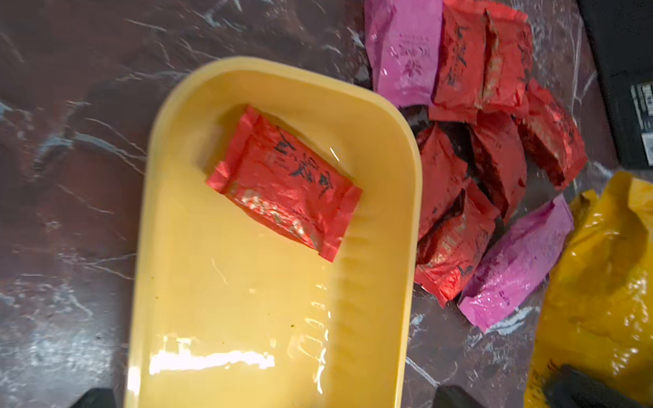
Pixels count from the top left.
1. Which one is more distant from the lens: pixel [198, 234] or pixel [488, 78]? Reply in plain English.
Pixel [488, 78] sits farther back.
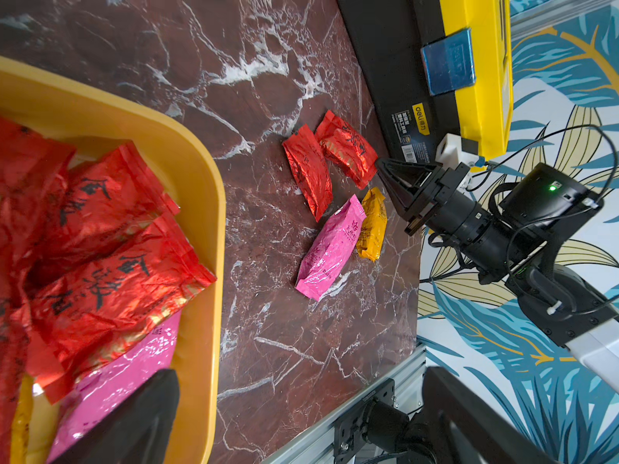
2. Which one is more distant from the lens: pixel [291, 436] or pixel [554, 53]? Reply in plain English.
Pixel [554, 53] sits farther back.
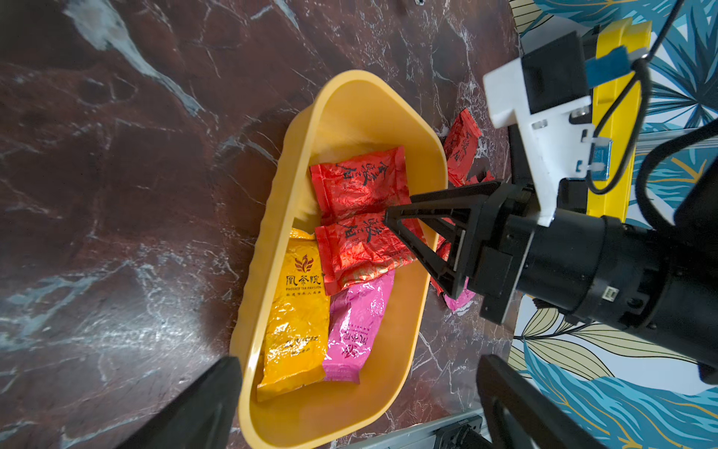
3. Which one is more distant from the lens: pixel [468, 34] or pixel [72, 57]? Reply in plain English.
Pixel [468, 34] sits farther back.
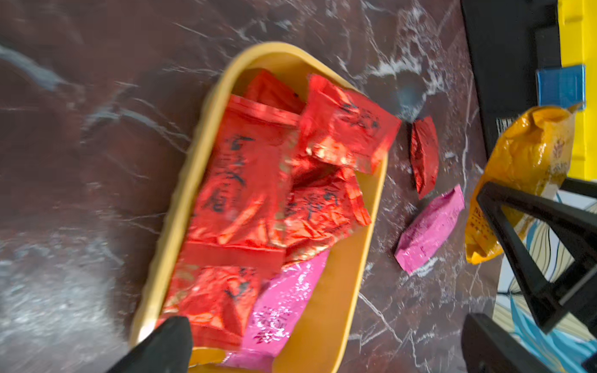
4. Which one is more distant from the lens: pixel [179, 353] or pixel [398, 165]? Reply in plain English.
Pixel [398, 165] sits farther back.
